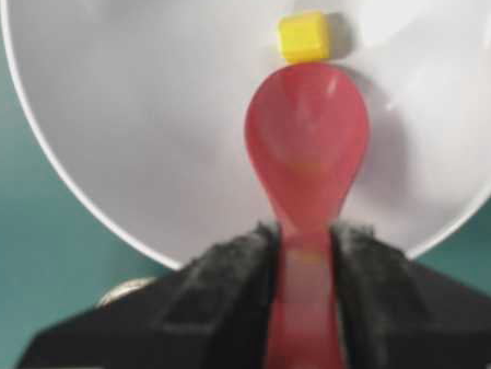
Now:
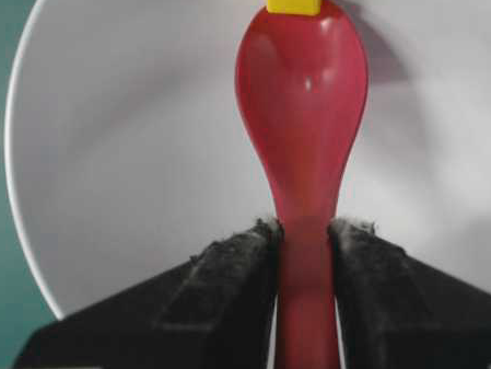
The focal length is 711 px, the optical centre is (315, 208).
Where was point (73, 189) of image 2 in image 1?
[70, 60]
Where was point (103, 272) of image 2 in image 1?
[102, 138]
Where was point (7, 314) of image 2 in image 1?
[18, 189]
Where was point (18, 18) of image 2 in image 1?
out of view
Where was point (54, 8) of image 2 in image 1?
out of view
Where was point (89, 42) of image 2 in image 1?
out of view
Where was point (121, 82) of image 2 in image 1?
out of view
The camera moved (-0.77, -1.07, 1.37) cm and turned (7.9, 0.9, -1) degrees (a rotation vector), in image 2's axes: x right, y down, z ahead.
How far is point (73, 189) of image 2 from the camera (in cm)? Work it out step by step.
In image 1: (70, 60)
Lens distortion: small
Corrected for the turn = (70, 60) rotated by (-7.9, -0.9, 1) degrees = (64, 155)
Shift in y = 155 - 189 = -34 px
Pixels from centre = 155 - 208 = -53 px
Depth = (focal length * move down - pixels from centre * move ahead) / shift = (711 * (-1.07) - (-53) * 1.37) / (-34) = (-760.77 - (-72.61)) / (-34) = -688.16 / (-34) = 20.2 cm
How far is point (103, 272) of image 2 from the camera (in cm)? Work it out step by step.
In image 1: (102, 138)
Lens distortion: small
Corrected for the turn = (102, 138) rotated by (-7.9, -0.9, 1) degrees = (91, 232)
Shift in y = 232 - 272 = -40 px
Pixels from centre = 232 - 208 = 24 px
Depth = (focal length * move down - pixels from centre * move ahead) / shift = (711 * (-1.07) - 24 * 1.37) / (-40) = (-760.77 - 32.88) / (-40) = -793.65 / (-40) = 19.8 cm
